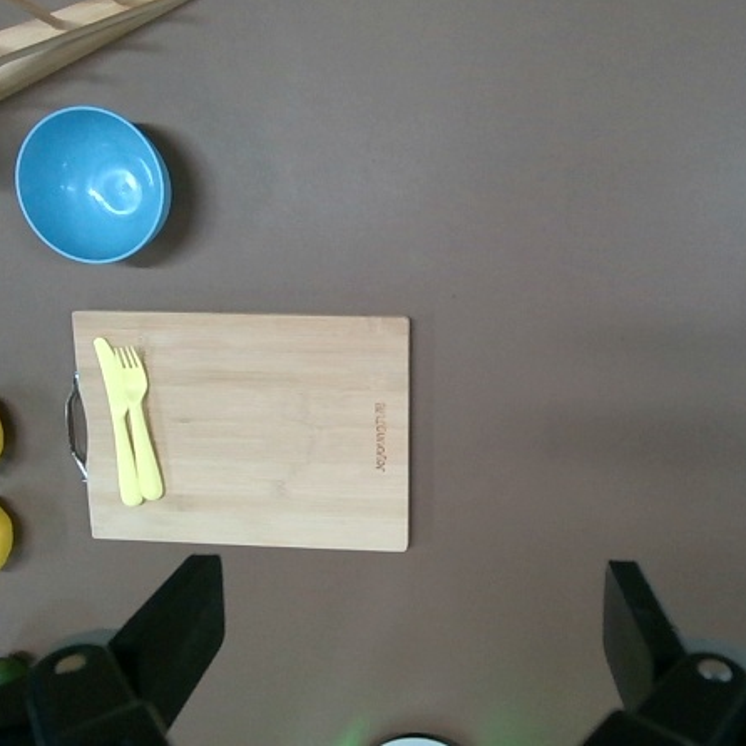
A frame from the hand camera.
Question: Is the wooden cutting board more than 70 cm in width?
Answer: nope

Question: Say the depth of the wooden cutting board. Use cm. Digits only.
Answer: 63.6

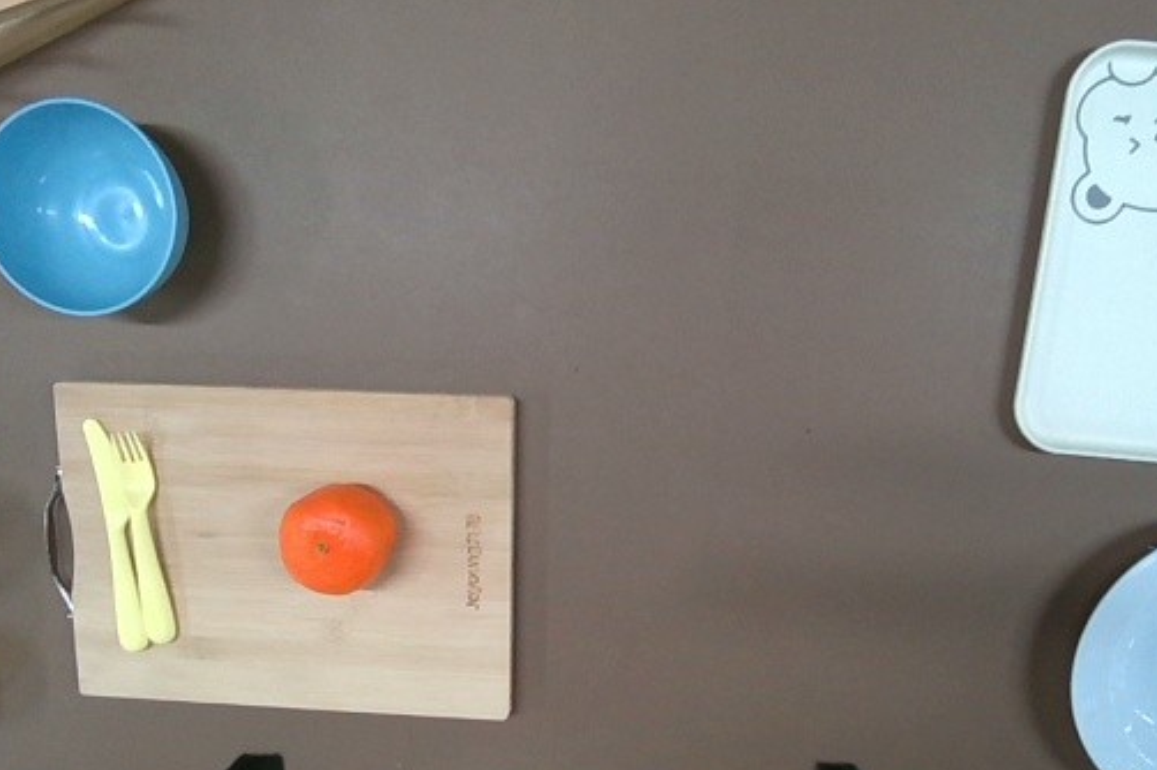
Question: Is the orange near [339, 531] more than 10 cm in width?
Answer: nope

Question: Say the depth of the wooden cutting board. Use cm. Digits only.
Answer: 65.3

